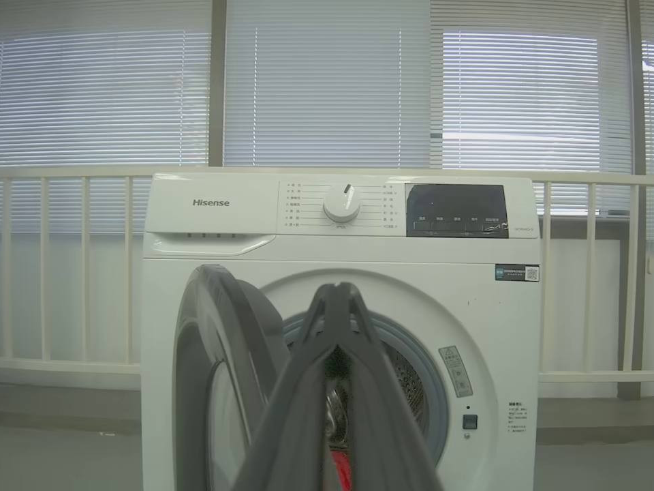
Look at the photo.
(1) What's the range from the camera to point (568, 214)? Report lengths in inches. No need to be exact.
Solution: roughly 51 inches
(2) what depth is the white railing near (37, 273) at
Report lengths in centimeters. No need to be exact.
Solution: roughly 118 centimeters
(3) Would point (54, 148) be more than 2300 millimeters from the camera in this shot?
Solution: no
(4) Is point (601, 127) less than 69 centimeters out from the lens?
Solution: no
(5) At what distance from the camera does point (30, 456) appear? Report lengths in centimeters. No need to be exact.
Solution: roughly 102 centimeters
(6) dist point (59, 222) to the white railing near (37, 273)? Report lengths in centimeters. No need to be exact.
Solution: roughly 21 centimeters
